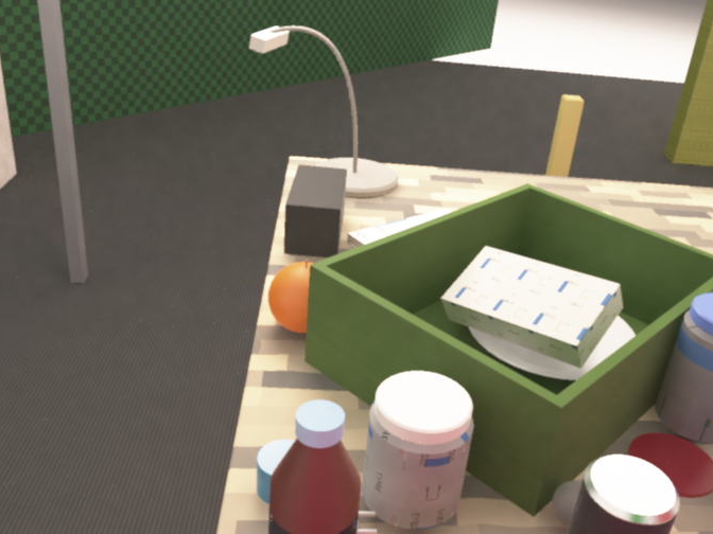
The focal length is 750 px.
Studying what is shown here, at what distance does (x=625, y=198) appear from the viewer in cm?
133.9

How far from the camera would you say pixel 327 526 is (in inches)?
18.51

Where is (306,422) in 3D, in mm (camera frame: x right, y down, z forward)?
(-30, 94, 458)

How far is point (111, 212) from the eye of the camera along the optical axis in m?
2.627

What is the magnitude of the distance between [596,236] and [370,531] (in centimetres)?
53.0

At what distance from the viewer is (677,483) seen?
0.687 metres

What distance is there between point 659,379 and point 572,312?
116 millimetres

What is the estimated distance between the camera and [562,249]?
1.003 metres

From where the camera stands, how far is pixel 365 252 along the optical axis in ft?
2.654

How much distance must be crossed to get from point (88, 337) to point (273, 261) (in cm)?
111.3

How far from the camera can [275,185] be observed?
9.683 ft

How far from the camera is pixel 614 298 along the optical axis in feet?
2.580

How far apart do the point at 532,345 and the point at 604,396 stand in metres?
0.151

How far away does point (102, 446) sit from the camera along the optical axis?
1.615 m

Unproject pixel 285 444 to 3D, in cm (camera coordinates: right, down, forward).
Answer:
(-6.1, 15.4, 65.7)

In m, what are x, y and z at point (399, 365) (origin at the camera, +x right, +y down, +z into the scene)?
(0.041, 0.093, 0.714)

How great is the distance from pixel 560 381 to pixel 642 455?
4.99 inches

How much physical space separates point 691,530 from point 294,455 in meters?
0.390
